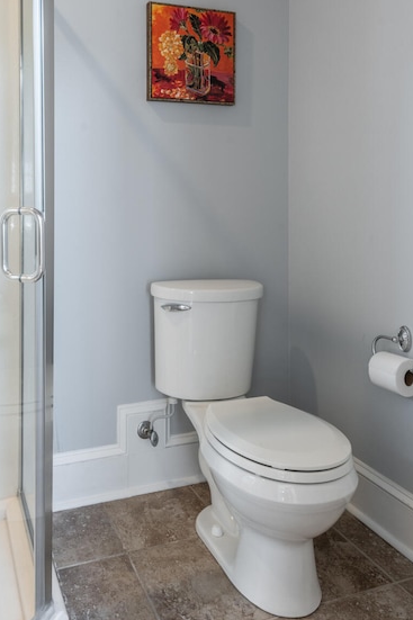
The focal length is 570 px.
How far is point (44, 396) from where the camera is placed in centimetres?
144

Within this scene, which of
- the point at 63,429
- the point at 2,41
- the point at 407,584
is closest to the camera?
the point at 2,41

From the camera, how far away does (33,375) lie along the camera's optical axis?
1.49 meters

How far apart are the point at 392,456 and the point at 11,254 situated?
1306 mm

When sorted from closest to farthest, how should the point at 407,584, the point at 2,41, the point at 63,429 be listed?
the point at 2,41, the point at 407,584, the point at 63,429

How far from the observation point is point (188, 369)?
1.94 m

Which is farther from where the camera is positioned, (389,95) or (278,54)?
(278,54)

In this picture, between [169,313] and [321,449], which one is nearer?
[321,449]

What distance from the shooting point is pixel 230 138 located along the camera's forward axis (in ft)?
7.02

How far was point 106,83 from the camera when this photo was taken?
6.29 ft

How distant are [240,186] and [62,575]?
1431 mm

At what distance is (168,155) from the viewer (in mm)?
2053

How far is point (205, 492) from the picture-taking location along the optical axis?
2.20 meters

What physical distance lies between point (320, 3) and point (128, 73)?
29.6 inches

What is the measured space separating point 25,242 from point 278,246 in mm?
1140

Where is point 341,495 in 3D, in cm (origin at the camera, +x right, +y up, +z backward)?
(32, -43, -144)

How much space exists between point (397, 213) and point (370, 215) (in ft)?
0.41

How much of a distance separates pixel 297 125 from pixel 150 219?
71 centimetres

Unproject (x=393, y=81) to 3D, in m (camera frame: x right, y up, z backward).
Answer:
(0.57, 0.70, -1.70)

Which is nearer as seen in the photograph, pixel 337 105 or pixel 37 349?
pixel 37 349

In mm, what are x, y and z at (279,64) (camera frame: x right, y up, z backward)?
(293, 982, -2190)

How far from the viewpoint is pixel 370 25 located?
177 cm

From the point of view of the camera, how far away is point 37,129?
132cm
